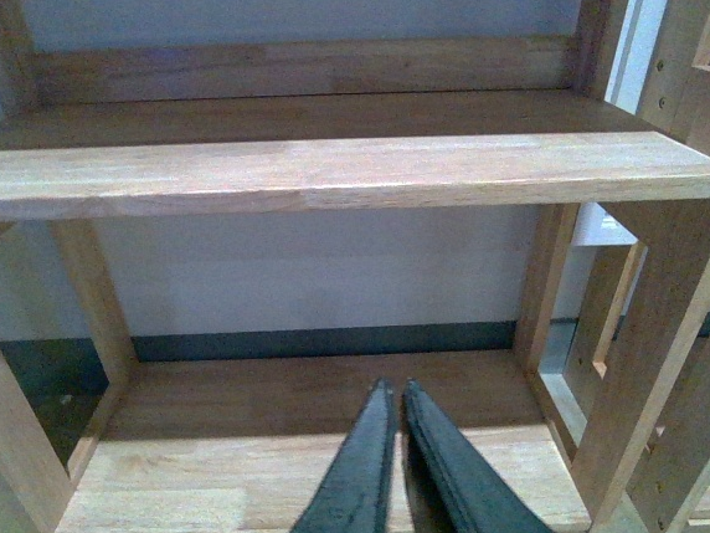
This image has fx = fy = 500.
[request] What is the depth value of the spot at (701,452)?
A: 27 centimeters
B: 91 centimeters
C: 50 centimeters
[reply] C
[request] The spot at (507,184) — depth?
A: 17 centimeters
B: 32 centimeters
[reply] B
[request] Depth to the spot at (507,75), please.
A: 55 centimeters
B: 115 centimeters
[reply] A
